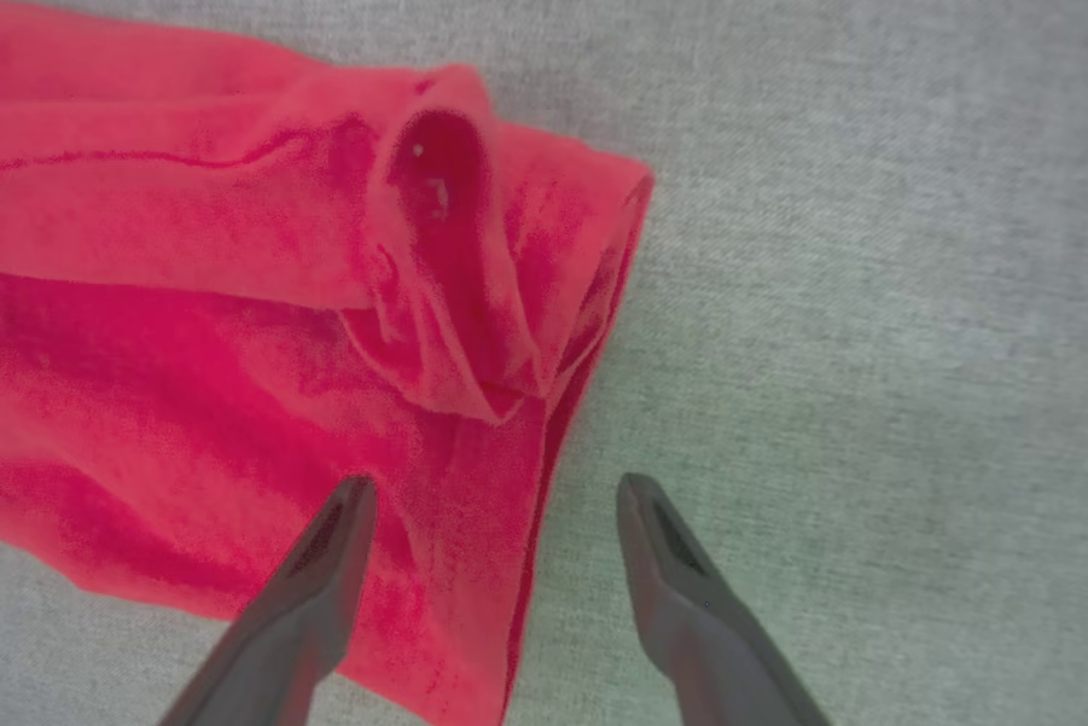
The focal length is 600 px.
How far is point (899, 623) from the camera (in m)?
0.12
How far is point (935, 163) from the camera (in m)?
0.11
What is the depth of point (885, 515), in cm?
11.7
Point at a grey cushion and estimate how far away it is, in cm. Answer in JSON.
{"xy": [925, 388], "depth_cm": 11.4}
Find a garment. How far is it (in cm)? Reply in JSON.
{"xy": [152, 273], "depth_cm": 11.5}
